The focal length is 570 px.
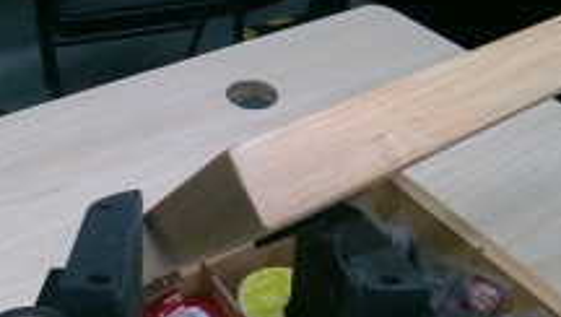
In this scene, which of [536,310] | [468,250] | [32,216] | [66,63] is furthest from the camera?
[66,63]

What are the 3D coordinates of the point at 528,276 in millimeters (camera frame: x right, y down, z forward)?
(129, 64, 322)

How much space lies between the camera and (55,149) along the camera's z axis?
0.460 metres

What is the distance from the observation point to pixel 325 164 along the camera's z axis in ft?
0.286

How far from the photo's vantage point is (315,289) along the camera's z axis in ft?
0.301

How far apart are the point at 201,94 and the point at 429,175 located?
0.714 feet

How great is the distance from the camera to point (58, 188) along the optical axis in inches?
16.73

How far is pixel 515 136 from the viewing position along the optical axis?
54.6 cm

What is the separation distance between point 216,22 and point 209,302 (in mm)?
1742

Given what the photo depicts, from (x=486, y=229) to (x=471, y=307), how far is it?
14.8 cm

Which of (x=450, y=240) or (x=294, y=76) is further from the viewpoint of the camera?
(x=294, y=76)

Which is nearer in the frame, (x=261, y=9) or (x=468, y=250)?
(x=468, y=250)

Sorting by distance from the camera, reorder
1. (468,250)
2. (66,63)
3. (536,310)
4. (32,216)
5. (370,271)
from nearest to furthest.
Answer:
(370,271) < (536,310) < (468,250) < (32,216) < (66,63)

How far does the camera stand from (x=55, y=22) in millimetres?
1105

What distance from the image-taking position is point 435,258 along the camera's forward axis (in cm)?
34.8

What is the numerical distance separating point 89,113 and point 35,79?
125.4 centimetres

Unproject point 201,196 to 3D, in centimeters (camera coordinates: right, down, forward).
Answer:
(-1.3, 0.6, 9.1)

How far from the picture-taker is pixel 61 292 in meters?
0.070

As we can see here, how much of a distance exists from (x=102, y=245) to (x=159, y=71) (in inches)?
19.98

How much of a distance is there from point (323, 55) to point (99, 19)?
2.216 feet

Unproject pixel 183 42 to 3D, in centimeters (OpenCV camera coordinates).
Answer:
(-32.1, -37.5, 184.8)

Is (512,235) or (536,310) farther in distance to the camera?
(512,235)

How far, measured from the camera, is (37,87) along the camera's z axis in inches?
62.26
